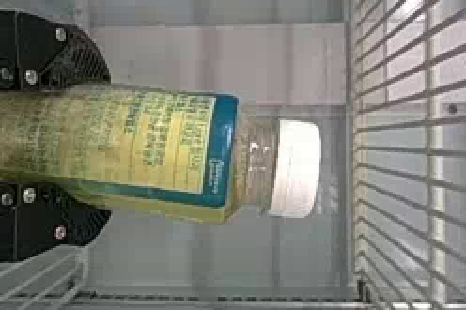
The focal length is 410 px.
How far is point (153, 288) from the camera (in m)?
0.42
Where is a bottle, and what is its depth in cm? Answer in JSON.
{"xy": [156, 151], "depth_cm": 14.3}
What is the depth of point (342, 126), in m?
0.43
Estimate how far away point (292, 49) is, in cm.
41.7
